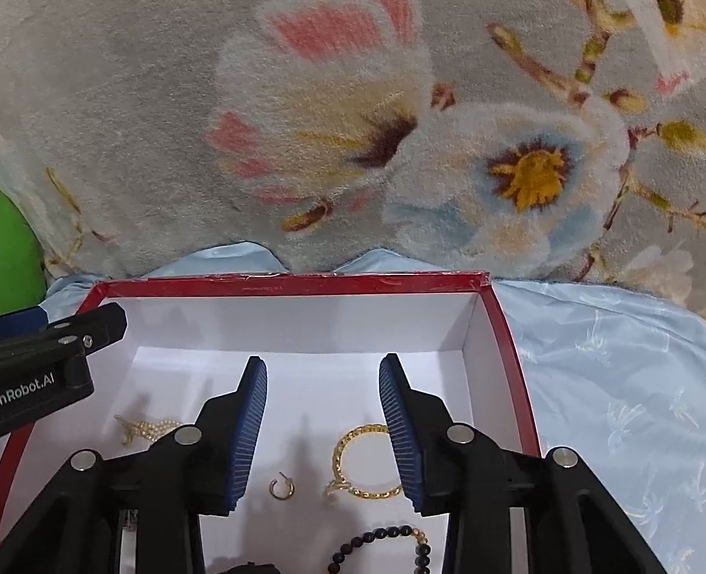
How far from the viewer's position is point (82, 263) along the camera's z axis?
402mm

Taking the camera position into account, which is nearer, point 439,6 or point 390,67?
point 439,6

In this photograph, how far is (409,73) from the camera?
207 mm

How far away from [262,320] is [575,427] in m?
0.28

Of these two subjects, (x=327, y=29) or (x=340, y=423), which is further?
(x=340, y=423)

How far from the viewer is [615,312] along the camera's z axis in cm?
28.6

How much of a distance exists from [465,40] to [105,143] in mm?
317

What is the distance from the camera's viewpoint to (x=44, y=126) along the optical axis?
0.781ft

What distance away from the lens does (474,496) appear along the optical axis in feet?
0.19

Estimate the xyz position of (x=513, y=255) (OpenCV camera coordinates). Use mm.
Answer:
(153, -29, 318)

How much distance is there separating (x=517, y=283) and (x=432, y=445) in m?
0.29

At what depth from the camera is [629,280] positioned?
31.7 centimetres

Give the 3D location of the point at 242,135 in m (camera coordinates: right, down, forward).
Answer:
(-0.084, -0.118, 0.254)

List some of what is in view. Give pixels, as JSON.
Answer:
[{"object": "dark bead bracelet", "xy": [382, 565]}, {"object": "small hoop", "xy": [281, 487]}, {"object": "gold bangle", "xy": [363, 463]}]

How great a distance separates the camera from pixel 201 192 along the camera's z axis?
0.31 m

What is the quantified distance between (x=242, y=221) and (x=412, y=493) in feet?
1.01

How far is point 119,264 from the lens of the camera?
1.289 feet

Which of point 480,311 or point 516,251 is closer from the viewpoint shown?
point 480,311
